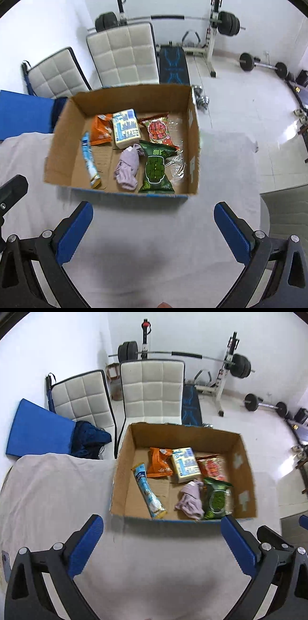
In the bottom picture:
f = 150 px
What is the distance between the orange packet at (160, 462) and the long light-blue packet at (148, 492), measured point to point?
A: 3.4 inches
B: 7.4 inches
C: 0.7 inches
D: 1.6 inches
Answer:
A
which one closer to camera, the long light-blue packet at (148, 492) or the blue mat at (39, 430)?
A: the blue mat
B: the long light-blue packet
Answer:
B
What's the range from the camera to the red packet at (212, 467)?
A: 8.3 inches
B: 16.1 inches
C: 4.3 inches
D: 31.0 inches
Answer:
B
Give the depth of the orange packet at (160, 462) relative to the camera.
A: 8.3 inches
B: 15.8 inches
Answer:
B
depth check: the point at (195, 501) vs the pale yellow tissue pack at (185, 465), which is farther
A: the pale yellow tissue pack at (185, 465)
B: the point at (195, 501)
Answer:
A
